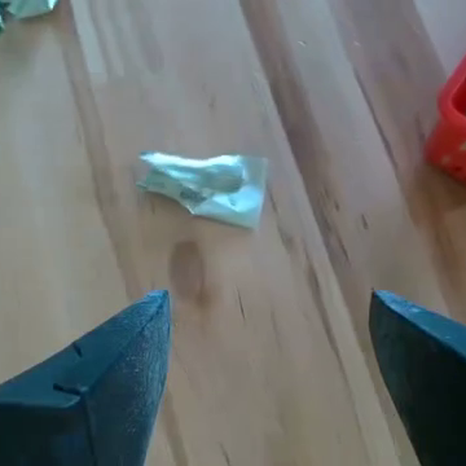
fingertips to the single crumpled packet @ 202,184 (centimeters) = 10.8
